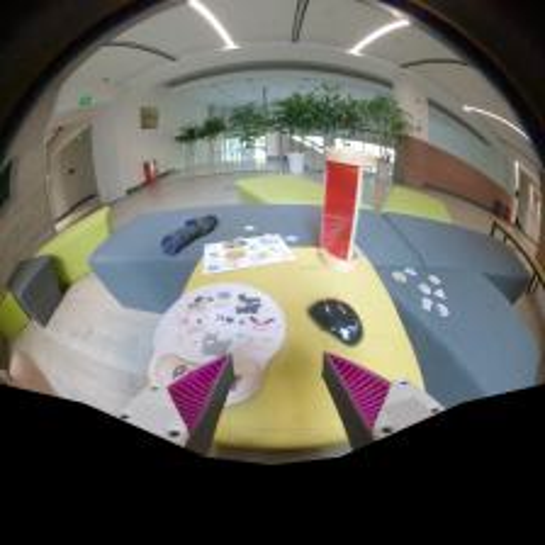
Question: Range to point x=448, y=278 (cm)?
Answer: It's 47.9 cm away.

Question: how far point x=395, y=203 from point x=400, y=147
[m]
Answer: ~3.689 m

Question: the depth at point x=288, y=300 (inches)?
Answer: 15.1 in or so.

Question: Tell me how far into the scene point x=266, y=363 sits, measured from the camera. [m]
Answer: Approximately 0.275 m.

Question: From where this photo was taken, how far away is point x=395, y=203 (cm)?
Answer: Estimated at 104.3 cm.

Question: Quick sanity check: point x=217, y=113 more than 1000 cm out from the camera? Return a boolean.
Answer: False

